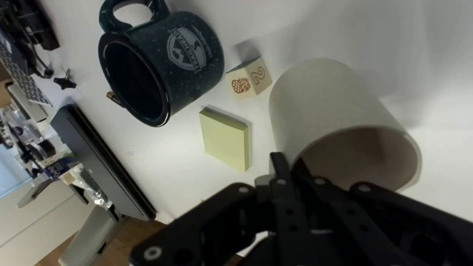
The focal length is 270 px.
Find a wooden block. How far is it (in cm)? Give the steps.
Position in the image: (249, 79)
Opposite edges: (231, 87), (268, 70)
Size in pixels = √((268 - 231)² + (87 - 70)²) = 41 px
Real size ≈ 4.1 cm
Depth = focal length × real size / size in pixels = 270 × 4.1 / 41 = 27.0 cm
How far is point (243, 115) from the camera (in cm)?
34.2
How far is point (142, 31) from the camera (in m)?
0.25
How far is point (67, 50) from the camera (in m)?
0.56
